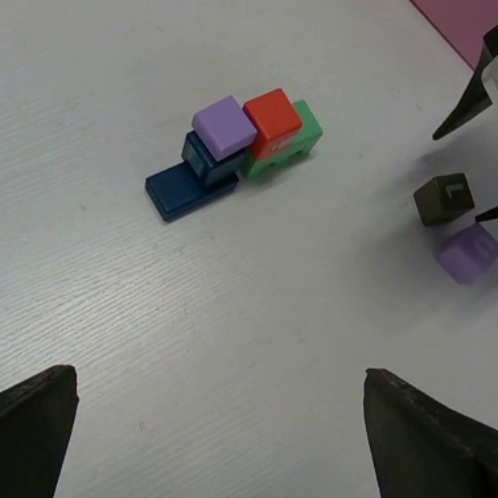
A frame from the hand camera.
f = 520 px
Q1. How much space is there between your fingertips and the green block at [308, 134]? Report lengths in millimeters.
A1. 272 mm

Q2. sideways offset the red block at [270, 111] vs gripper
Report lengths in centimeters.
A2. 2.6 cm right

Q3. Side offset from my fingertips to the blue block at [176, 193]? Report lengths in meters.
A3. 0.037 m left

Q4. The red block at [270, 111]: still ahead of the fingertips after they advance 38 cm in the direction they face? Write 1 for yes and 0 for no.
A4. 0

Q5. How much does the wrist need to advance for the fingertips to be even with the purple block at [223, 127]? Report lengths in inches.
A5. 8.4 in

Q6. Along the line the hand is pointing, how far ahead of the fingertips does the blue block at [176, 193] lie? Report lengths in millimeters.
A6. 209 mm

